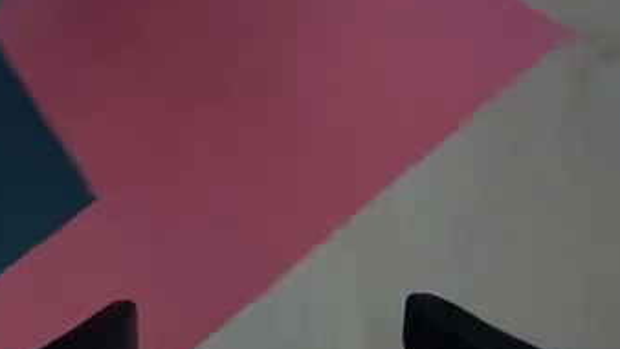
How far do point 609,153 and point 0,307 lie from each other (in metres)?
0.219

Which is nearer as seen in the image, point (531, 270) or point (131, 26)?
point (531, 270)

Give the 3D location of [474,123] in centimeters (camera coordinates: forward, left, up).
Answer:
(21.9, -5.5, 1.7)

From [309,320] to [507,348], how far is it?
11.6 centimetres

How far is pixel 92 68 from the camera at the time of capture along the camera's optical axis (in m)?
0.247

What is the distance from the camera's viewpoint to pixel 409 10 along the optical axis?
24.1 cm

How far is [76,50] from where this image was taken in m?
0.252

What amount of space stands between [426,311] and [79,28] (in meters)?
0.215

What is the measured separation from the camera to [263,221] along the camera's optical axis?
0.212 m

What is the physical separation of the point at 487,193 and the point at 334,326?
0.067 meters

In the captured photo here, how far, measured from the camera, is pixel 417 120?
22.2 centimetres

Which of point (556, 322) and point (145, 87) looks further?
point (145, 87)

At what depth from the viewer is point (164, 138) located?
23.0 cm

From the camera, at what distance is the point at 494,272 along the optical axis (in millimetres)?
198

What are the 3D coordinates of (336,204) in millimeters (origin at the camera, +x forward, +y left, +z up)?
(212, -8, -11)

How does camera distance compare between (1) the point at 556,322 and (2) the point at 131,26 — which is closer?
(1) the point at 556,322

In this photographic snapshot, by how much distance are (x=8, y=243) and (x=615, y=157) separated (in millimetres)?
218

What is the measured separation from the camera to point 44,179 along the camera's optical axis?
22.8cm

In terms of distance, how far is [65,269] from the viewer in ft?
0.696

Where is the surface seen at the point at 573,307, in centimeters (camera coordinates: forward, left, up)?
(19.1, -7.8, -4.1)

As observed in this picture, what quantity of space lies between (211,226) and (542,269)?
10.9 cm
